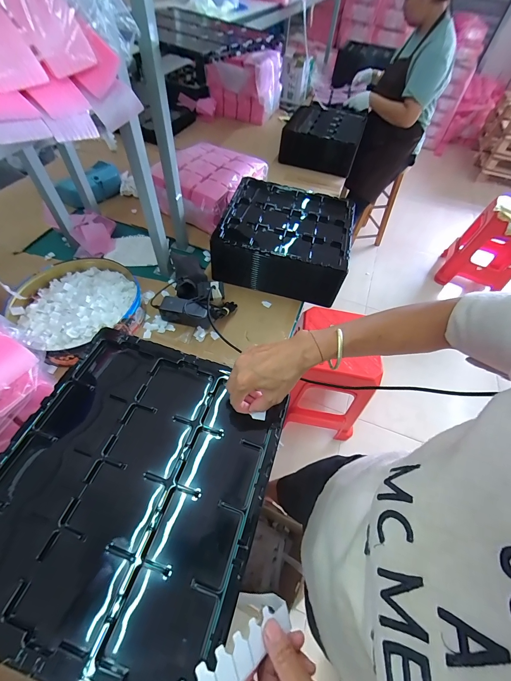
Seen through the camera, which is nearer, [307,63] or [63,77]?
[63,77]

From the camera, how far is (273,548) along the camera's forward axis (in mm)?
1031

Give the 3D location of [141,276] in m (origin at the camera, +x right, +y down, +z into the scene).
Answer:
(-0.348, -0.195, 0.869)

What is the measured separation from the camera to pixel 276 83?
150.9 cm

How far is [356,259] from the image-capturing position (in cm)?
202.6

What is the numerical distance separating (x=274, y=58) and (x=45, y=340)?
5.507 feet

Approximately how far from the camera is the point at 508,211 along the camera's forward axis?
161.5cm

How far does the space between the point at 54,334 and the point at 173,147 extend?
0.535 metres

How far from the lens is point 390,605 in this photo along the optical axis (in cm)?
21.0

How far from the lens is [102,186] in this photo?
39.81 inches

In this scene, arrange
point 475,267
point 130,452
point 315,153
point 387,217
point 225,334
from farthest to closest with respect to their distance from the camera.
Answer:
point 387,217
point 475,267
point 315,153
point 225,334
point 130,452

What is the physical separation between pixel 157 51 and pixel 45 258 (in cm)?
62.5

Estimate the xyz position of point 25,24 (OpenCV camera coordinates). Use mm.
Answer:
(-303, -416, 375)

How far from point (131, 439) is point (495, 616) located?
0.588m

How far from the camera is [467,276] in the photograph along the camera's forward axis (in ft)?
6.095

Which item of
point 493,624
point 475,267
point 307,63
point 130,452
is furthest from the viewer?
point 475,267

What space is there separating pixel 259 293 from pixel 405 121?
1.409 metres

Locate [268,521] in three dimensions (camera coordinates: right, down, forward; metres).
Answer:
(0.049, 0.678, 1.067)

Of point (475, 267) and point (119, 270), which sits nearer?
point (119, 270)

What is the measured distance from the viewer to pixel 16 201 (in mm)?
852

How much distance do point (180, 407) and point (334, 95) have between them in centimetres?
185.7

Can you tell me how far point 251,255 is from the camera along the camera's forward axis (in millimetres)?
767
